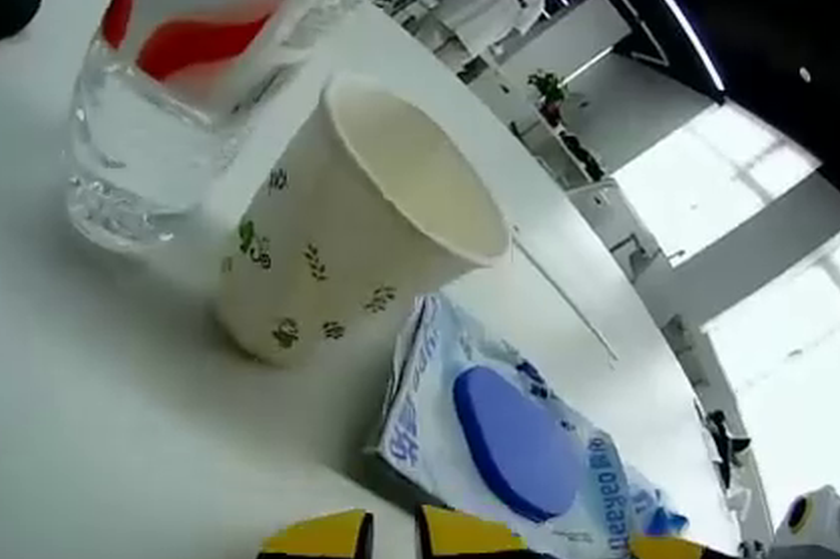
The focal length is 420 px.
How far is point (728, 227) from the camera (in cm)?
259.4
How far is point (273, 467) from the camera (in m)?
0.123
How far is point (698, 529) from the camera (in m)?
0.509
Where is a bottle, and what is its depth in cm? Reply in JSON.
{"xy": [189, 49], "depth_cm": 6.6}
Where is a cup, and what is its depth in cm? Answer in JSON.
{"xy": [343, 223], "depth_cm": 8.9}
